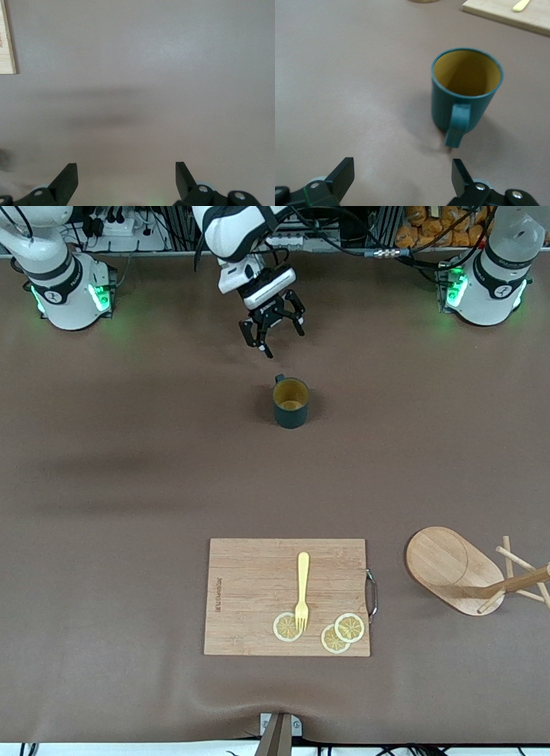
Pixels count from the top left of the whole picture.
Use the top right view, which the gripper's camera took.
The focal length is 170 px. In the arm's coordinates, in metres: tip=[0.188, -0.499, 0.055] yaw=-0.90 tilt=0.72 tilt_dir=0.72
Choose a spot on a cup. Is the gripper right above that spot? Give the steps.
Cup: at (466, 92)
Spot straight below the gripper: (408, 181)
Gap right in the picture ~ 0.094 m
Gap up in the picture ~ 0.125 m
Picture right, in the arm's axes = (cos(yaw), sin(yaw)) = (cos(-0.90), sin(-0.90)) = (0.622, -0.783)
Picture up, in the arm's axes = (-sin(yaw), cos(yaw)) = (0.783, 0.622)
Move = gap right * picture right + gap up * picture up = 0.094 * (0.622, -0.783) + 0.125 * (0.783, 0.622) = (0.156, 0.004) m
Goal = tip + move = (0.188, -0.499) + (0.156, 0.004) = (0.344, -0.495) m
Distance to move = sqrt(0.156**2 + 0.004**2) = 0.156 m
Lined up (within 0.02 m)? 0.156 >= 0.02, so no
